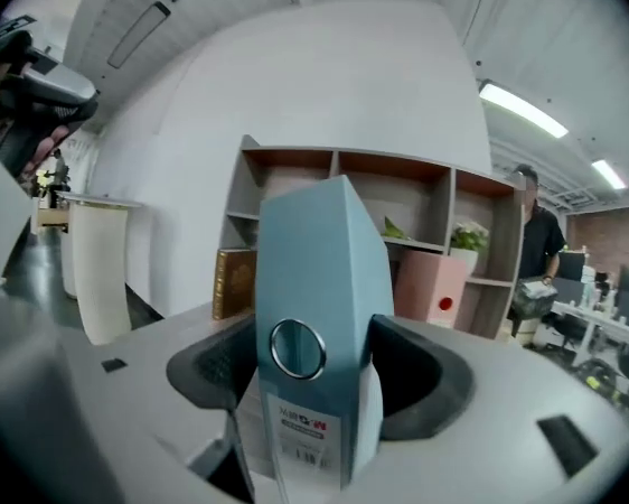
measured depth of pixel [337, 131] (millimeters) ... 509
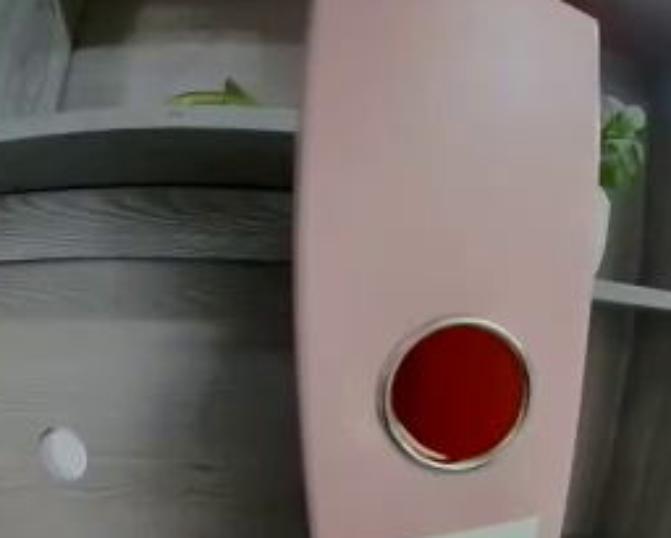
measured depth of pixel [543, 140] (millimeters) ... 70
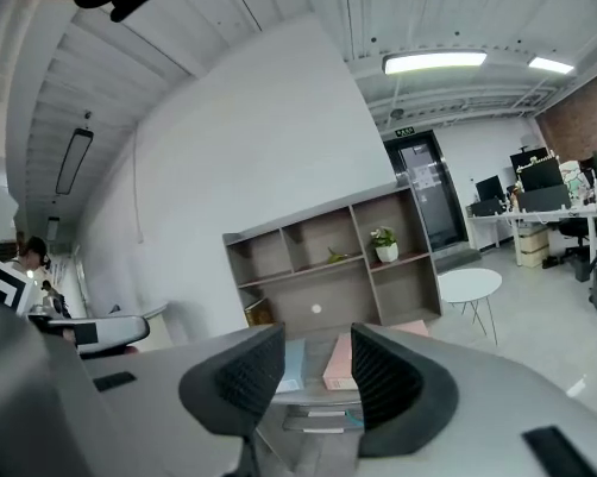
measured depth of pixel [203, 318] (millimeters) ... 1090
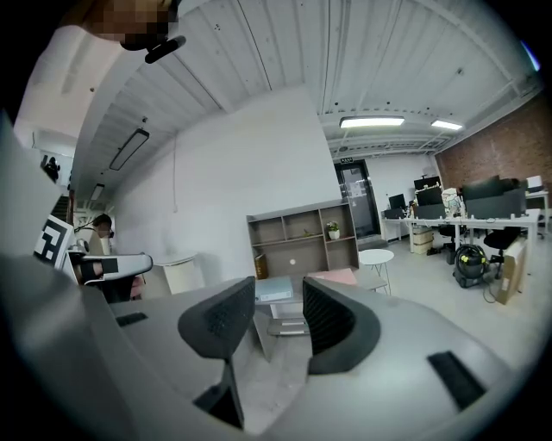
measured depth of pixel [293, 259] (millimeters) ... 1153
